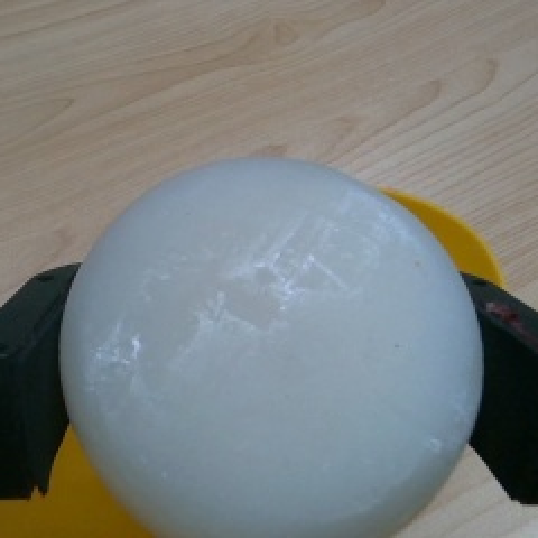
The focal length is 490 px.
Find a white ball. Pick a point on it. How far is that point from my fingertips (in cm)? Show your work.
Where the fingertips would meet: pixel (247, 301), depth ≈ 11.4 cm
White ball: pixel (274, 364), depth ≈ 6.0 cm
Forward = object depth − fingertip depth = 6.0 − 11.4 = -5.4 cm
Right of the fingertips ≈ -0.1 cm
Down from the fingertips ≈ 0.4 cm
Distance = √(forward² + right² + down²) = √((-5.4)² + (-0.1)² + 0.4²) = 5.4 cm
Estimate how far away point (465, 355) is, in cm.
6.5
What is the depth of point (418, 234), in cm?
7.1
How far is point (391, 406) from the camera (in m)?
0.06
